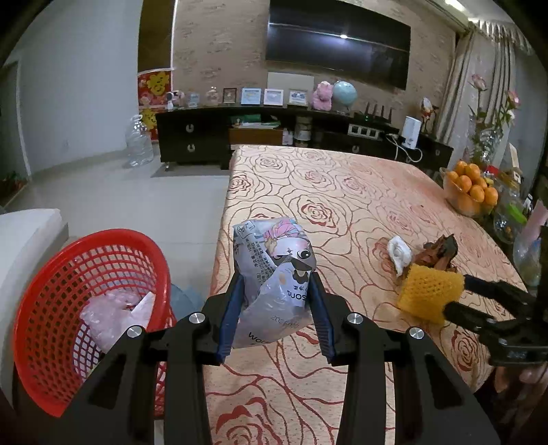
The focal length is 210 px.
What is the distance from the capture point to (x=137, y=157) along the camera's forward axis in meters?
1.429

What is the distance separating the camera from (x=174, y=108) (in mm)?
1152

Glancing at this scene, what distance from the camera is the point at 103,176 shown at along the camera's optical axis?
1.315 m

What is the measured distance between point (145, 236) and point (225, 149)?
50.04 inches

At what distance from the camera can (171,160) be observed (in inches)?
51.05

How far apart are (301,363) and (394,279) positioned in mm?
167

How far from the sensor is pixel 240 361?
0.517ft

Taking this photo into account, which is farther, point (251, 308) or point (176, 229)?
point (176, 229)

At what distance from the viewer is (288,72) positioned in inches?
52.79

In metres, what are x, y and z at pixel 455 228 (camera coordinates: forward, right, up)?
(0.355, 0.418, -0.002)

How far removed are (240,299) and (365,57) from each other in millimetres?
1890

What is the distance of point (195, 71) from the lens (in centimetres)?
126.4

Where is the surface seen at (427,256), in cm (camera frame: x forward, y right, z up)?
(21.8, 19.6, -3.6)

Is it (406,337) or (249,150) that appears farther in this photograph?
(249,150)

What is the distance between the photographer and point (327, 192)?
409mm

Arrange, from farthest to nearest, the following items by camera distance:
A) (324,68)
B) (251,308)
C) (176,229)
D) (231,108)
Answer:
(324,68), (231,108), (176,229), (251,308)

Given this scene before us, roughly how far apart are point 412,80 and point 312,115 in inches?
49.52

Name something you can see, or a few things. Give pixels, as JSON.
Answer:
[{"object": "red basket", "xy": [51, 308]}]
